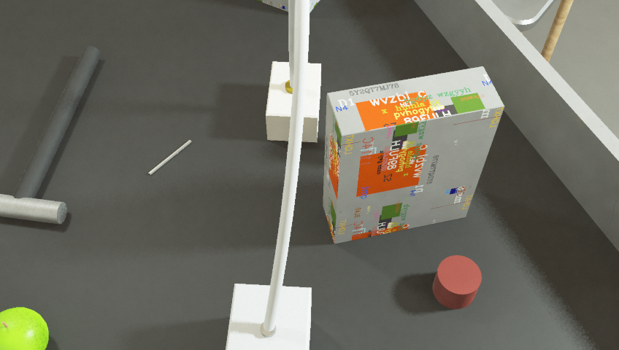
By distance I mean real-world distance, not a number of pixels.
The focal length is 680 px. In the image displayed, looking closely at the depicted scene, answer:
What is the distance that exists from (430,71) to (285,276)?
0.389 metres

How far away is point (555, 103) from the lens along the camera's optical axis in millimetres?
833

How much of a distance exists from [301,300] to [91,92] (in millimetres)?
472

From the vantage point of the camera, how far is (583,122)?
0.794 metres

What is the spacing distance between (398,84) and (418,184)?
0.125 meters

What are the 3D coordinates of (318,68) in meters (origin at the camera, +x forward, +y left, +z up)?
(0.916, -0.012, 0.143)

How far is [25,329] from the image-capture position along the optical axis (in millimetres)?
696

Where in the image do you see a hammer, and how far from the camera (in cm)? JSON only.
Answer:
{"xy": [47, 150], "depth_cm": 87.2}

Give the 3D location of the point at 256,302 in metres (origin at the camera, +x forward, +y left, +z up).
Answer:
(0.685, 0.053, -0.129)

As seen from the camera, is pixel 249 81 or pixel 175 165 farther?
pixel 249 81

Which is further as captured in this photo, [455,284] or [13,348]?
[455,284]

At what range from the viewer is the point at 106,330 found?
2.471 ft

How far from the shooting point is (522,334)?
0.752m

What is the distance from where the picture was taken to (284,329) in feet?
2.193

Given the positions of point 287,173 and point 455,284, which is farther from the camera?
point 455,284

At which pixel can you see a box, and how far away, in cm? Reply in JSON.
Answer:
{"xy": [406, 152], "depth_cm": 69.9}

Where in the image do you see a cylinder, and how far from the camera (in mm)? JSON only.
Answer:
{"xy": [456, 281], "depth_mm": 748}

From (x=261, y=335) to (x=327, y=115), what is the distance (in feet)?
0.756

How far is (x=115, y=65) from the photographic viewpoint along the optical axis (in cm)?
99.2

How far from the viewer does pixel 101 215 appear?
2.760 ft
